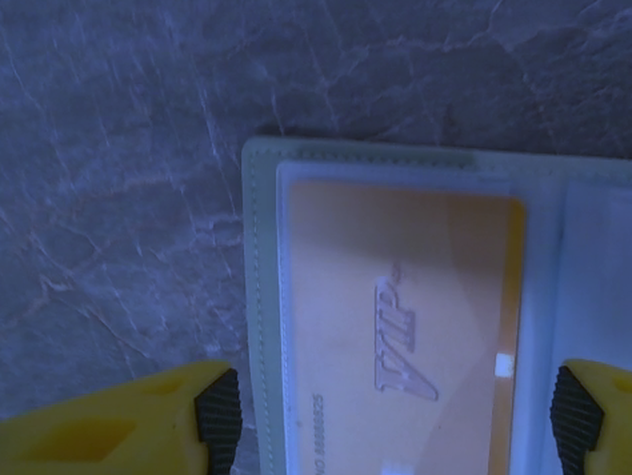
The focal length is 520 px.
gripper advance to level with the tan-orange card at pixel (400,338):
2.5 centimetres
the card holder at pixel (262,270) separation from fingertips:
5.4 centimetres
